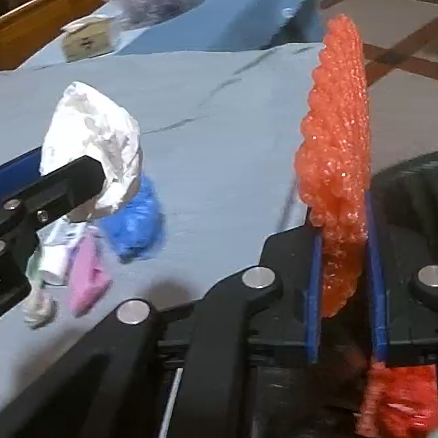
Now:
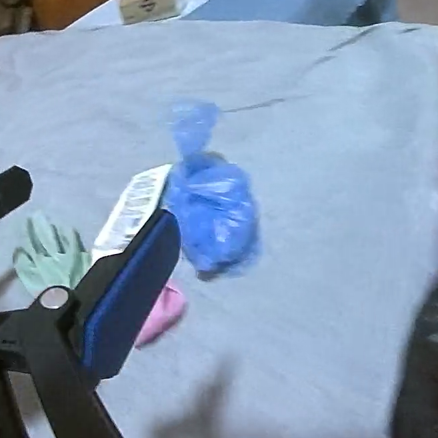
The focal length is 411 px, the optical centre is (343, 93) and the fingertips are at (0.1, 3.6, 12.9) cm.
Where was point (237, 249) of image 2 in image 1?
[144, 237]
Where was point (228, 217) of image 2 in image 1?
[136, 211]
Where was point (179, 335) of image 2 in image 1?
[105, 305]
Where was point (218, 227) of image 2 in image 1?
[129, 220]
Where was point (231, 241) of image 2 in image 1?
[139, 230]
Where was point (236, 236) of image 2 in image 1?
[143, 226]
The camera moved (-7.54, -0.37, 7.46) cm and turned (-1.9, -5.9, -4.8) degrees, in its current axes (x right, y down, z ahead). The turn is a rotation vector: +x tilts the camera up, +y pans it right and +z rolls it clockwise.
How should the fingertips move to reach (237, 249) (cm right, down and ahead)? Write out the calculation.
Same point in image 1: (144, 237)
Lens distortion: too large to triangulate
Estimated depth ≈ 25.2 cm
Right of the camera ≈ -7.1 cm
Down from the camera ≈ 10.4 cm
Offset = (right, down, depth) - fingertips = (-7.1, 10.4, 25.2) - (0.1, 3.6, 12.9) = (-7.2, 6.8, 12.3) cm
Between the fingers? no
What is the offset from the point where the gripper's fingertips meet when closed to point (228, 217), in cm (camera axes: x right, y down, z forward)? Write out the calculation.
Same point in image 1: (136, 211)
Lens distortion: too large to triangulate
Estimated depth ≈ 25.4 cm
Right of the camera ≈ -7.6 cm
Down from the camera ≈ 8.1 cm
Offset = (right, down, depth) - fingertips = (-7.6, 8.1, 25.4) - (0.1, 3.6, 12.9) = (-7.7, 4.5, 12.5) cm
Between the fingers? no
